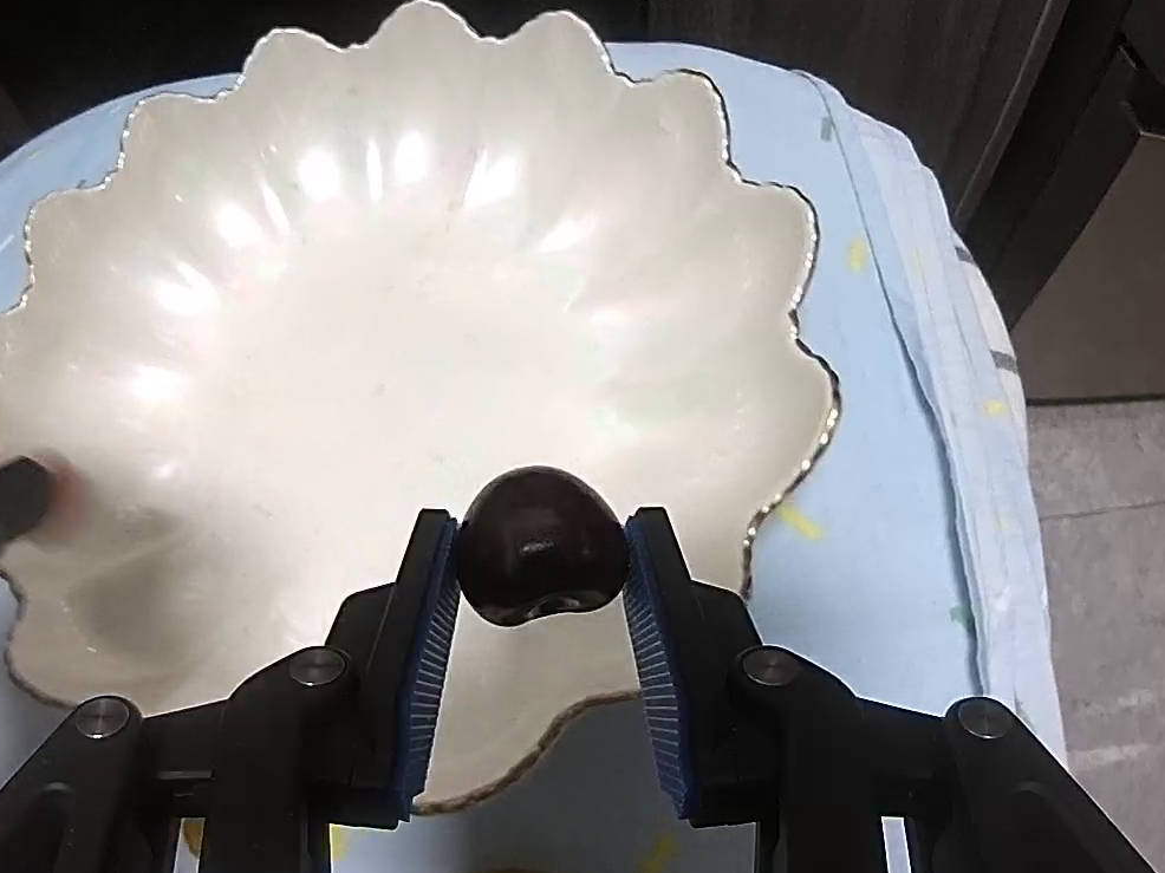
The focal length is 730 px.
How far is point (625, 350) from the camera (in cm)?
24.6
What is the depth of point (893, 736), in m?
0.068
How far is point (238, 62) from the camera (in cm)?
52.8
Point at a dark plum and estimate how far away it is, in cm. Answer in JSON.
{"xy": [540, 560], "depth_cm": 11.0}
